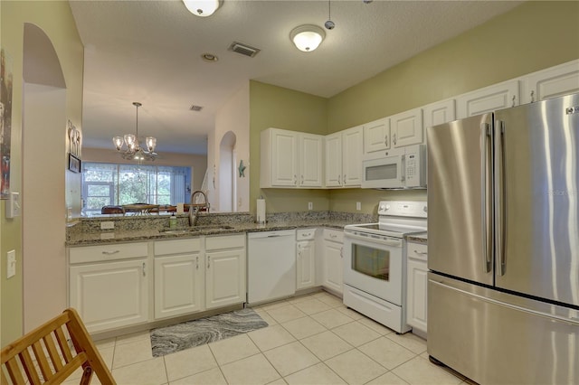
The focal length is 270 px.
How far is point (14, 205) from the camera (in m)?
1.251
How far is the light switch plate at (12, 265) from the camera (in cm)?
124.5
